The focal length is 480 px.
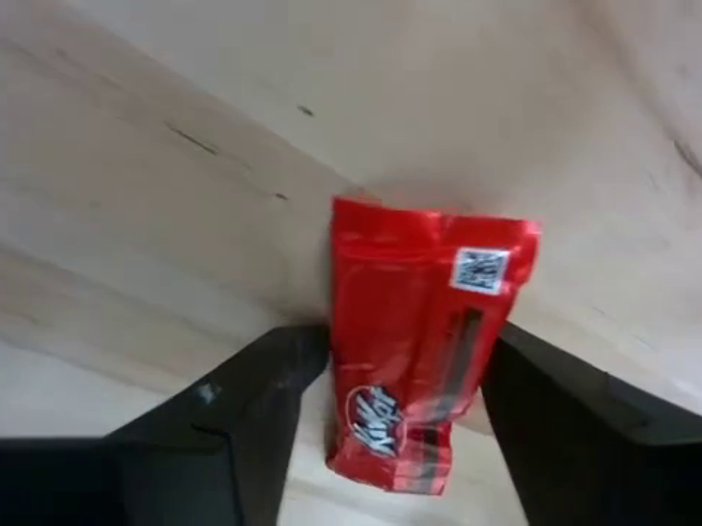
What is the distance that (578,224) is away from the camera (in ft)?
0.28

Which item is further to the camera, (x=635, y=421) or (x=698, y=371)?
(x=698, y=371)

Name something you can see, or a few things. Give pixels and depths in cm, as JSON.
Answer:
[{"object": "red candy bar", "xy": [421, 360], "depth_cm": 8.9}, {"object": "table", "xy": [183, 88], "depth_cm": 6.4}]

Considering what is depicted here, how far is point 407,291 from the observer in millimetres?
81

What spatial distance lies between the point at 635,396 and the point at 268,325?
0.206ft

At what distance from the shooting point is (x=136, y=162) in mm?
70

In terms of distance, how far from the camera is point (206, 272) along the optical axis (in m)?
0.08

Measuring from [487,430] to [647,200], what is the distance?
75 millimetres

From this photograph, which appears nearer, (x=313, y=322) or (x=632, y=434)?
(x=632, y=434)

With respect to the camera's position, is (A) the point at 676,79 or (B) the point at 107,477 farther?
(A) the point at 676,79

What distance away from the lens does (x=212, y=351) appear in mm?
95

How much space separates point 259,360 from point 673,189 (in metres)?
0.08

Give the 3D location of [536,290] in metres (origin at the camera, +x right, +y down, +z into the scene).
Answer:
(0.037, 0.005, 0.095)

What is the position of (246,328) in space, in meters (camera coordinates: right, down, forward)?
(-0.020, 0.012, 0.092)

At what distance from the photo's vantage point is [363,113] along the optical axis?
0.07m

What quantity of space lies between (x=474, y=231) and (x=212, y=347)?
0.06 metres

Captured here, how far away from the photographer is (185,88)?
0.06m

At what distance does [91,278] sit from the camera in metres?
0.08
